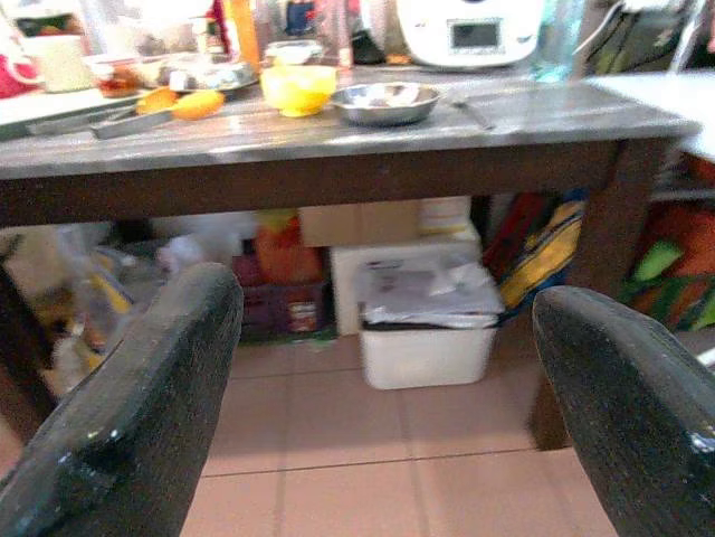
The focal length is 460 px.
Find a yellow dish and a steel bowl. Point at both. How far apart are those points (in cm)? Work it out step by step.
Yellow dish: pixel (298, 90), depth: about 61.1 cm
Steel bowl: pixel (391, 111), depth: about 55.7 cm
Gap in the image plane: about 13.0 cm
Depth gap = 61.1 - 55.7 = 5.4 cm
Distance = sqrt(gap in the image plane^2 + depth gap^2) = sqrt(13.0^2 + 5.4^2) = 14.1 cm
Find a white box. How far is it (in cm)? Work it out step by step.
Location: (400, 358)
Edges: (364, 359), (487, 357)
Size in the image = sqrt((487 - 364)^2 + (359 - 357)^2) = 123 px
True size: about 29.5 cm
Depth = focal length * true size / size in the image = 460 * 29.5 / 123 = 110.3 cm
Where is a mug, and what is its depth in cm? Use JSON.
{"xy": [58, 55], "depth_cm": 77.8}
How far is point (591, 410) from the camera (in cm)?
8.1
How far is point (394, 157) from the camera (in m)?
0.57
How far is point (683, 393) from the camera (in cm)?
6.2
